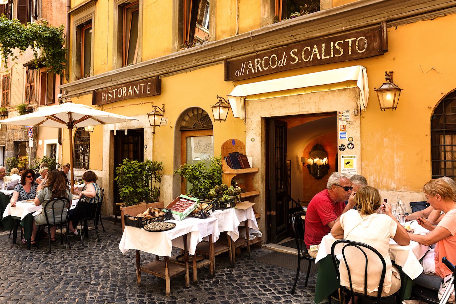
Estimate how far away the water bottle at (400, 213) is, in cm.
357.8
